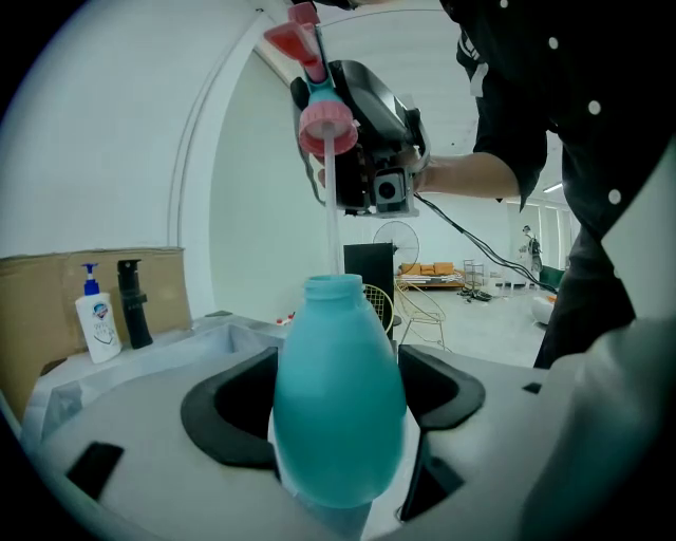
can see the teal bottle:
yes
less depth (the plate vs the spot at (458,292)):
not found
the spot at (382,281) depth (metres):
1.3
